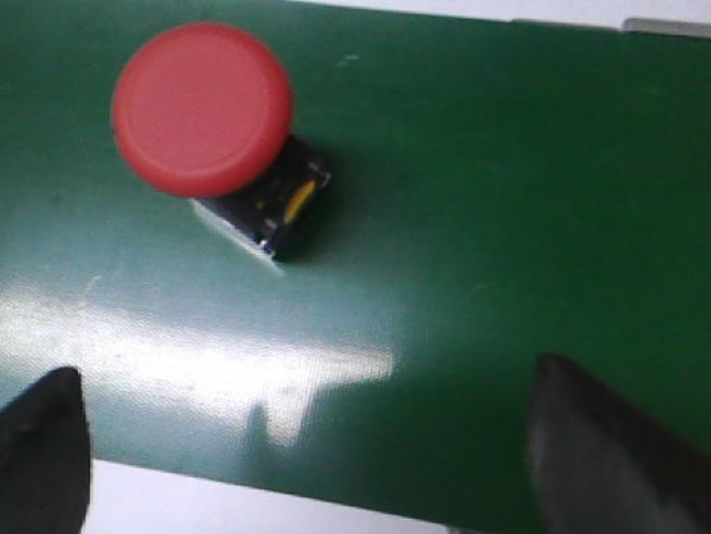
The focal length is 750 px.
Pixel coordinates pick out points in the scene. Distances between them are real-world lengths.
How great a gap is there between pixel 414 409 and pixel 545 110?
95 millimetres

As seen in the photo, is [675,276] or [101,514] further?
[101,514]

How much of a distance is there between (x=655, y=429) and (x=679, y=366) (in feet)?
0.425

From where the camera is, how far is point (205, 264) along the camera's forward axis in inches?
8.62

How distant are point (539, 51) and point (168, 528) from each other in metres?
0.206

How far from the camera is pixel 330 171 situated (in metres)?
0.222

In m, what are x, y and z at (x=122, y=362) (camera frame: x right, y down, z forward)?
(-0.067, 0.027, 0.215)

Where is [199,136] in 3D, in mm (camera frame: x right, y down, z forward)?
(-31, -26, 146)

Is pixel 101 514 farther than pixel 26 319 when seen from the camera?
Yes

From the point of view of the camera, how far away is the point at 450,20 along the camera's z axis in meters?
0.228

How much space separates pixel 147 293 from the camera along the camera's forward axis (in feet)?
0.714

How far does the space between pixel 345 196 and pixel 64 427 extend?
0.133m

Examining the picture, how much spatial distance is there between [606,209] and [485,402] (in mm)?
64

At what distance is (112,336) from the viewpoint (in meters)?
0.216

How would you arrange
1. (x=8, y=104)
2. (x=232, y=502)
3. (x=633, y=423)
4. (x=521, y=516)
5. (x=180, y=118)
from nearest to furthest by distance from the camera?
(x=633, y=423)
(x=180, y=118)
(x=521, y=516)
(x=8, y=104)
(x=232, y=502)

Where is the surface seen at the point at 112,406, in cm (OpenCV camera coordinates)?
(-6.9, 4.0, 21.3)

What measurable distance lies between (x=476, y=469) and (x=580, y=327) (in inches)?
1.88

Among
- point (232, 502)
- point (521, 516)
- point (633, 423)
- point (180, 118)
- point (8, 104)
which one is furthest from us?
point (232, 502)

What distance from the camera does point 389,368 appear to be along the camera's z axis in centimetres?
21.3

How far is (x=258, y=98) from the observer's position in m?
0.147

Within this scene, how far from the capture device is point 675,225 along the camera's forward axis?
21.7 centimetres

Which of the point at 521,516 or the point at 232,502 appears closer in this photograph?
the point at 521,516

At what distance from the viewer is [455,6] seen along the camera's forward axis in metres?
0.301
